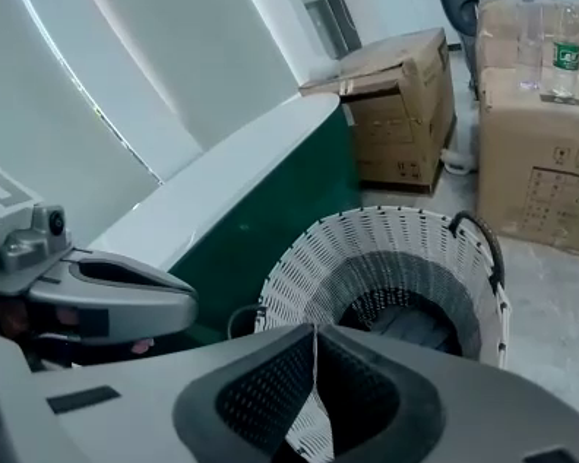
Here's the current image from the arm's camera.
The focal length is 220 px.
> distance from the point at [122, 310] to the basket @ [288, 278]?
Approx. 0.348 meters.
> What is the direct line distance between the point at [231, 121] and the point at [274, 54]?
Approx. 0.496 meters.
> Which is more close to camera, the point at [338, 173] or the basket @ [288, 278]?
The basket @ [288, 278].
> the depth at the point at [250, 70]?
Approx. 1.029 meters.
